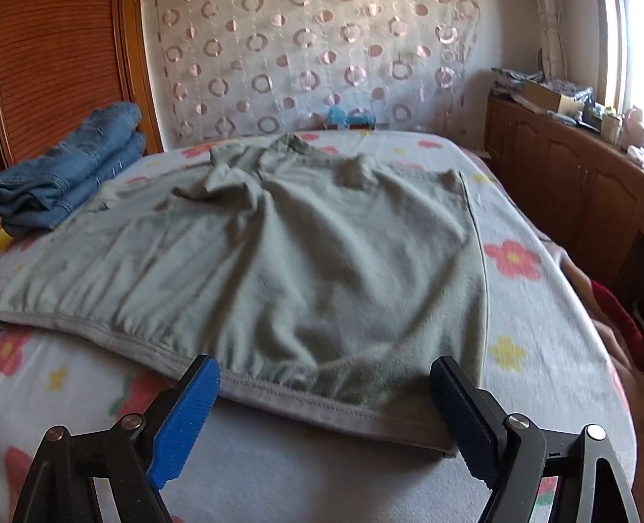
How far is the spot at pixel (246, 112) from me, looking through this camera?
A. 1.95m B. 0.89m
A.
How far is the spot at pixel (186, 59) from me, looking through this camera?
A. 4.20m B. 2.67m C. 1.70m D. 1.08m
C.
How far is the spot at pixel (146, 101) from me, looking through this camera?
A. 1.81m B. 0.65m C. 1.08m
A.
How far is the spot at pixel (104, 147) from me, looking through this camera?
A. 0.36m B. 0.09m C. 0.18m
A.
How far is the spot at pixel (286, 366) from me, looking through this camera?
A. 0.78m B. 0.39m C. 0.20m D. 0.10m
D.
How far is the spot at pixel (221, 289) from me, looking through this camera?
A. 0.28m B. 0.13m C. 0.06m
B.
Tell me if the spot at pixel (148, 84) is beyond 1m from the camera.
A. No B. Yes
B.
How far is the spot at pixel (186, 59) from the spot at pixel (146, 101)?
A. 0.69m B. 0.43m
B.
